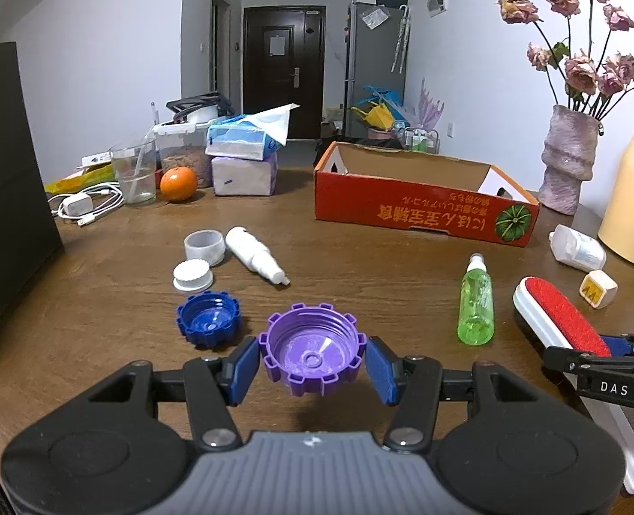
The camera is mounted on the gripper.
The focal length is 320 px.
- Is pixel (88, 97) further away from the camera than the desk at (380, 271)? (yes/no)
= Yes.
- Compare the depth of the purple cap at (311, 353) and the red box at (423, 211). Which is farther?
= red box
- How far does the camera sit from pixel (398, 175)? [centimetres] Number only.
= 62.0
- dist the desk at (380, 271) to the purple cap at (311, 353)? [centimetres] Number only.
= 20.4
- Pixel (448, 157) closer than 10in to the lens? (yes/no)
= No.
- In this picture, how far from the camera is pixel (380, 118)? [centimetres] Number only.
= 251.5
